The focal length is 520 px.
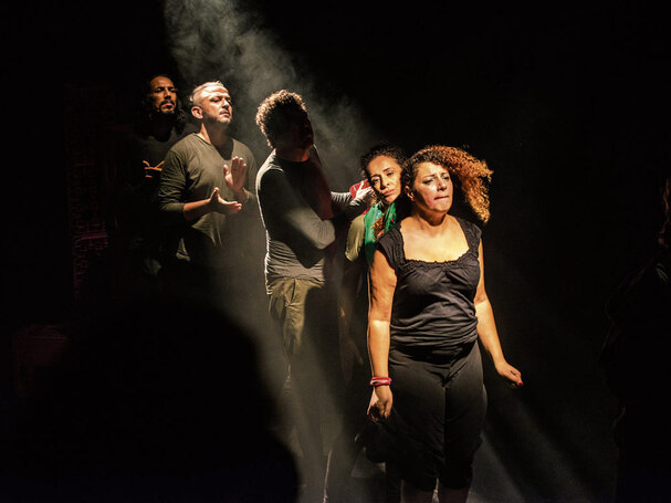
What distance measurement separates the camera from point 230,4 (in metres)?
3.23

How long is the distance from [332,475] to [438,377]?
1.09 meters

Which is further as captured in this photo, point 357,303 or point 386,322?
point 357,303

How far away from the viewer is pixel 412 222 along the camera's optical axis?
8.81 feet

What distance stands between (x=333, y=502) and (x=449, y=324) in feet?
4.65

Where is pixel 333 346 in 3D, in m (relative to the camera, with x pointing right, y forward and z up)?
(-0.01, 3.18, -0.59)

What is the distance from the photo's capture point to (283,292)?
3.16 meters

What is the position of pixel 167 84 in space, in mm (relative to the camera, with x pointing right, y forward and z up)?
(-1039, 3202, 1032)

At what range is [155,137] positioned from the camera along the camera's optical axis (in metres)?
3.21

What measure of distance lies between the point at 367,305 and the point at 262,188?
947 mm

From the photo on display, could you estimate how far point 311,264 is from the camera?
314 centimetres

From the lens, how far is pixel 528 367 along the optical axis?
10.9 ft

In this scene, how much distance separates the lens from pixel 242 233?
10.7 ft

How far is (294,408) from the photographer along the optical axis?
10.9 feet

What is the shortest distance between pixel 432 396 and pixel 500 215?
51.3 inches

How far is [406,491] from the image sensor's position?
8.88 ft

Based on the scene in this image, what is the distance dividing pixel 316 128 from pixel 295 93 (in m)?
0.25

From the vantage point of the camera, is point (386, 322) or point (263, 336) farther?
point (263, 336)

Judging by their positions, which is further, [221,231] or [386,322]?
[221,231]

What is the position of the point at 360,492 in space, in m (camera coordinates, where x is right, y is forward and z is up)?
(0.16, 3.20, -1.50)

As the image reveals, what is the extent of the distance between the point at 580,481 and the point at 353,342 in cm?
175
